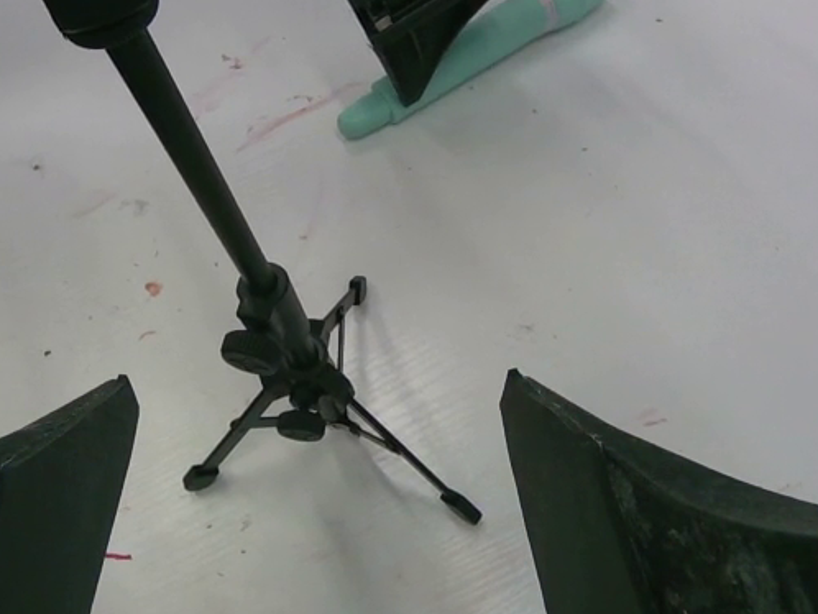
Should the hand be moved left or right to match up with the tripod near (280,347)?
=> Left
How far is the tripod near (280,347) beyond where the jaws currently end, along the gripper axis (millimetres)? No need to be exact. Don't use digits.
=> Sixty-three millimetres
